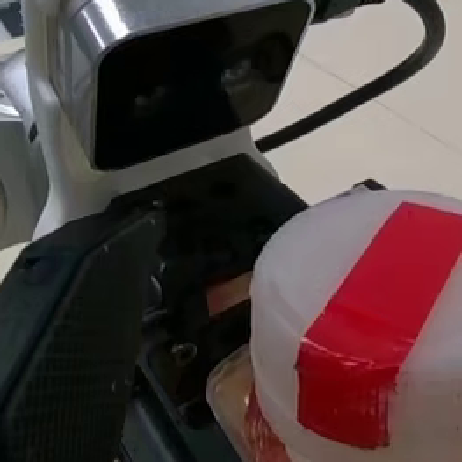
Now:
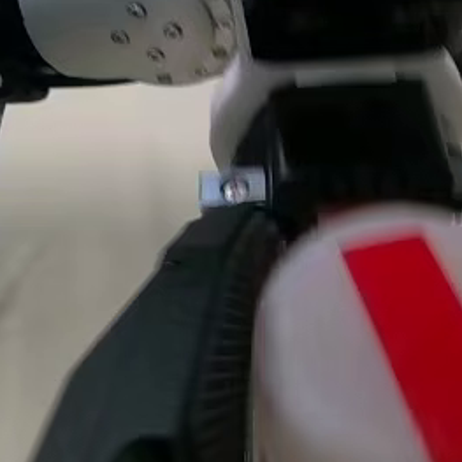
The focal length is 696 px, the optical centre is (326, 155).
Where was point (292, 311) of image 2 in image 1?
moved
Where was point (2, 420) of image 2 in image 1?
out of view
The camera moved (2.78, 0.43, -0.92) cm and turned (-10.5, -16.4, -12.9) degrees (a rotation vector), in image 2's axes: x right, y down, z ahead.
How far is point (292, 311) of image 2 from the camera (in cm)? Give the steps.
Same point in image 1: it moved, so can't triangulate
Depth ~ 8.2 cm
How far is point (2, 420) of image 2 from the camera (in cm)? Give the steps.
Same point in image 1: out of view, so can't triangulate
Depth ~ 26.3 cm
